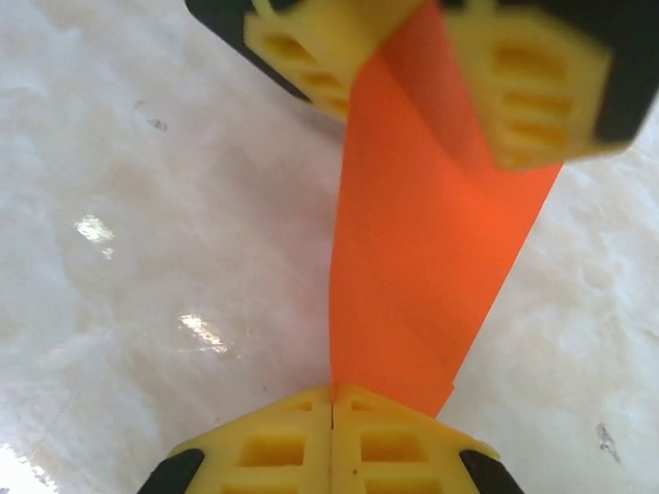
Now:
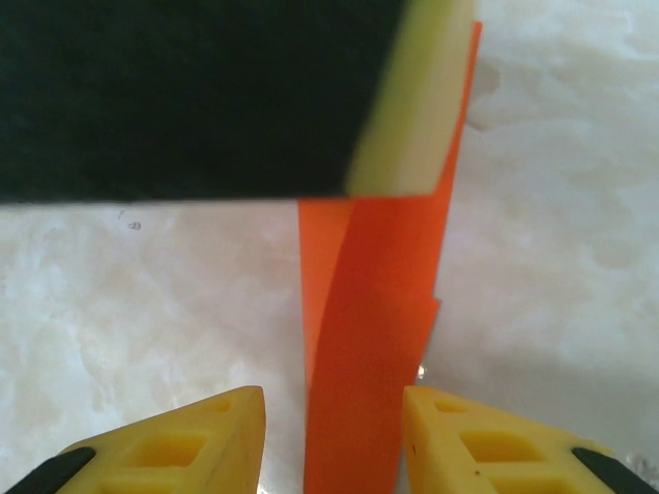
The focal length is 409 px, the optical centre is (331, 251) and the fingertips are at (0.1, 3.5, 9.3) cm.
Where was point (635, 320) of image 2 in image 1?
[604, 328]
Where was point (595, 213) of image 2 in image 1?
[587, 244]
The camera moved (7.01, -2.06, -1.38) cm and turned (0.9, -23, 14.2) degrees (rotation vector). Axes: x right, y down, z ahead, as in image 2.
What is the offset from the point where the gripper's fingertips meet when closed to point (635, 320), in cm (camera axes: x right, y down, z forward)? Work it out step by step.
In image 1: (604, 328)
Lens distortion: small
Corrected for the turn = (604, 328) rotated by (-0.9, 23, -14.2) degrees = (976, 243)
Parallax in x = 976 - 635 = 341 px
Pixels from centre = 976 - 331 = 645 px
Depth = (focal length * move right - pixels from centre * move ahead) / parallax = (409 * 7.01 - 645 * (-1.38)) / 341 = (2867.09 - (-890.1)) / 341 = 3757.19 / 341 = 11.0 cm
Right of the camera = (x - centre x) * depth / focal length = (635 - 331) * 11.0 / 409 = 8.2 cm
Down from the camera = (y - centre y) * depth / focal length = (320 - 251) * 11.0 / 409 = 1.9 cm
From the fingertips = (right, down, depth) - fingertips = (8.2, 1.9, 11.0) - (0.1, 3.5, 9.3) = (8.1, -1.6, 1.7) cm
Between the fingers? no
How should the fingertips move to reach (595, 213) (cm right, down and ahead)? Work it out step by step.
In image 1: (587, 244)
Lens distortion: small
Corrected for the turn = (587, 244) rotated by (-0.9, 23, -14.2) degrees = (897, 130)
Parallax in x = 897 - 595 = 302 px
Pixels from centre = 897 - 331 = 566 px
Depth = (focal length * move right - pixels from centre * move ahead) / parallax = (409 * 7.01 - 566 * (-1.38)) / 302 = (2867.09 - (-781.08)) / 302 = 3648.17 / 302 = 12.1 cm
Right of the camera = (x - centre x) * depth / focal length = (595 - 331) * 12.1 / 409 = 7.8 cm
Down from the camera = (y - centre y) * depth / focal length = (213 - 251) * 12.1 / 409 = -1.1 cm
From the fingertips = (right, down, depth) - fingertips = (7.8, -1.1, 12.1) - (0.1, 3.5, 9.3) = (7.7, -4.6, 2.8) cm
Between the fingers? no
